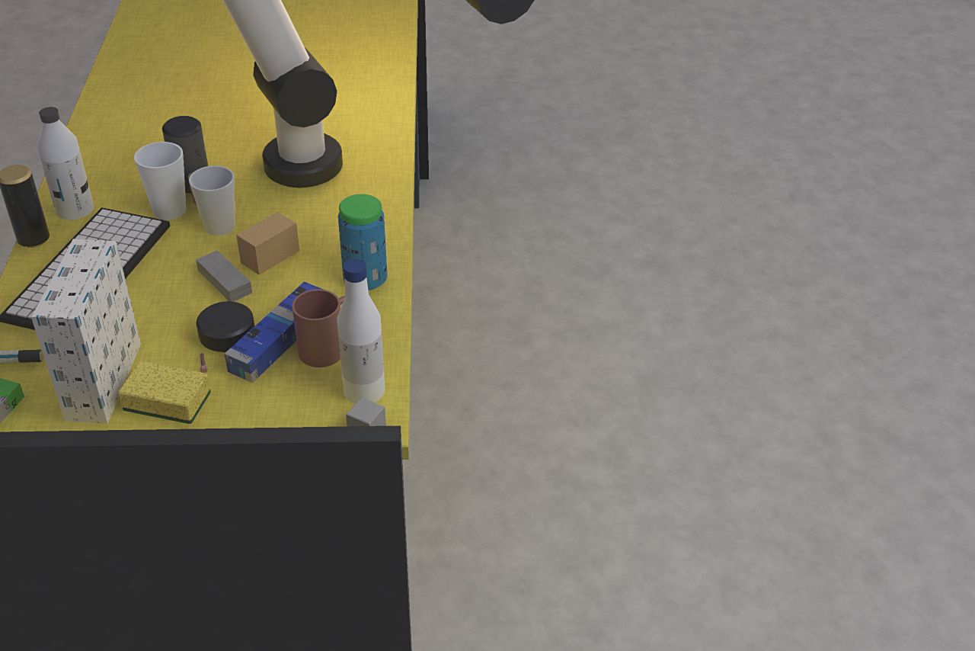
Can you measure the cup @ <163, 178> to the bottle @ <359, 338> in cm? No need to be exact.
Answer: approx. 57 cm
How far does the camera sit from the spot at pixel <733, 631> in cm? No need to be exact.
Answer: approx. 236 cm
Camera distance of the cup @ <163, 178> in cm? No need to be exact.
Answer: approx. 194 cm
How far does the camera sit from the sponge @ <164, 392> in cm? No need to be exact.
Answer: approx. 164 cm
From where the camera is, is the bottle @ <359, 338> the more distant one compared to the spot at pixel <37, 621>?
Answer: yes
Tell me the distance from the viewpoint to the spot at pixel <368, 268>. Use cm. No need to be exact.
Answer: approx. 184 cm
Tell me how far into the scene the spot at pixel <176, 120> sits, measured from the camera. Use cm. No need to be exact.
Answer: approx. 202 cm
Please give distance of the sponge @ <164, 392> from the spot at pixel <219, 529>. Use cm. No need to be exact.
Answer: approx. 52 cm
